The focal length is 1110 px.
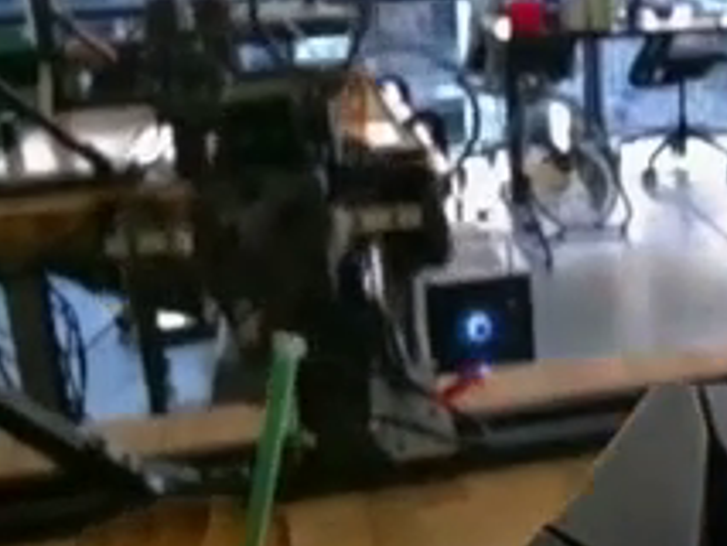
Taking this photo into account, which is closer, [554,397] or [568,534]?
[568,534]

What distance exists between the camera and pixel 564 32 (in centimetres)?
439.8

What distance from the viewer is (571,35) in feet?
14.427

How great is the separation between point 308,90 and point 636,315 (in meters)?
2.921

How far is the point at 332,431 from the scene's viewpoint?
32.47 inches

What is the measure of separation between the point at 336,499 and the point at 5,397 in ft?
0.745

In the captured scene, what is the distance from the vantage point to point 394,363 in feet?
2.786

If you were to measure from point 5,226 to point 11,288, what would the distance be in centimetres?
12.2

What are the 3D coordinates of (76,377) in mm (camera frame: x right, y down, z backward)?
(-470, 176, -2052)

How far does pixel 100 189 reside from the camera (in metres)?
1.879

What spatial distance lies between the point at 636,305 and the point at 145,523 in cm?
314.7

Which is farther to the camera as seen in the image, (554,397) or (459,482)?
(554,397)

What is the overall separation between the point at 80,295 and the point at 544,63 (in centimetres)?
286.1

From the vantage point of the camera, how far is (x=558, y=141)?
461.9 centimetres

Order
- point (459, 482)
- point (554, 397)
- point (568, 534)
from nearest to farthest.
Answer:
1. point (568, 534)
2. point (459, 482)
3. point (554, 397)

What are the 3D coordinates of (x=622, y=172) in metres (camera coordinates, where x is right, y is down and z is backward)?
(1.147, -0.448, -4.838)

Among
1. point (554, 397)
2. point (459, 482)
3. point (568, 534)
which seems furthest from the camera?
point (554, 397)

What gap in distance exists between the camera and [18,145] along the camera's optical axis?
7.291 ft

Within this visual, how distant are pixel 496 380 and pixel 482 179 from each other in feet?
12.081

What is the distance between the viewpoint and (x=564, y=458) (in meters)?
0.836

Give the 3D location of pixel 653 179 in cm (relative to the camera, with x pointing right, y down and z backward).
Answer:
(129.5, -42.2, -486.4)

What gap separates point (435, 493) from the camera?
814mm
